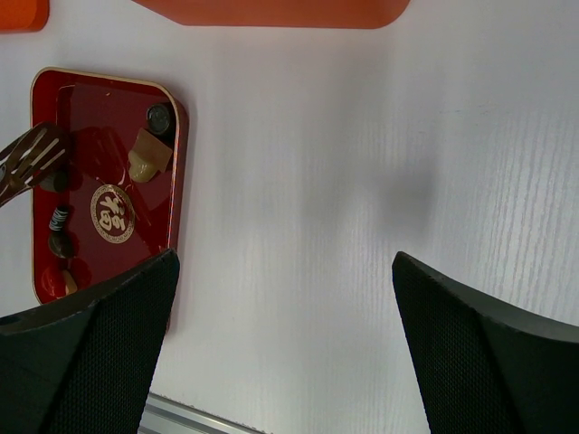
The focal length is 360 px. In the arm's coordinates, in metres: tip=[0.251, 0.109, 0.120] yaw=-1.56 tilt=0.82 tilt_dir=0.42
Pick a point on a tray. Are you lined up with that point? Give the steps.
Tray: pixel (101, 108)
Where the gripper would land if lowered vertically: (347, 222)
Error right in the image: about -0.225 m
Error up in the image: about 0.088 m
Image right, in the arm's axes = (cos(yaw), sin(yaw)) = (cos(-1.56), sin(-1.56)) = (0.011, -1.000)
Image up, in the arm's axes = (-sin(yaw), cos(yaw)) = (1.000, 0.011)
Move = error right * image right + error up * image up = -0.225 * (0.011, -1.000) + 0.088 * (1.000, 0.011) = (0.086, 0.226) m
New position = tip + move = (0.251, 0.109) + (0.086, 0.226) = (0.337, 0.335) m
Distance to move = sqrt(0.086^2 + 0.226^2) = 0.242 m
Lined up (within 0.02 m)? 0.242 >= 0.02, so no
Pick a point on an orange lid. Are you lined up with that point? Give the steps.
Orange lid: pixel (23, 15)
Where the gripper would land if lowered vertically: (347, 222)
Error right in the image: about -0.302 m
Error up in the image: about 0.173 m
Image right, in the arm's axes = (cos(yaw), sin(yaw)) = (cos(-1.56), sin(-1.56)) = (0.011, -1.000)
Image up, in the arm's axes = (-sin(yaw), cos(yaw)) = (1.000, 0.011)
Move = error right * image right + error up * image up = -0.302 * (0.011, -1.000) + 0.173 * (1.000, 0.011) = (0.170, 0.304) m
New position = tip + move = (0.251, 0.109) + (0.170, 0.304) = (0.421, 0.413) m
Distance to move = sqrt(0.170^2 + 0.304^2) = 0.348 m
Lined up (within 0.02 m)? 0.348 >= 0.02, so no
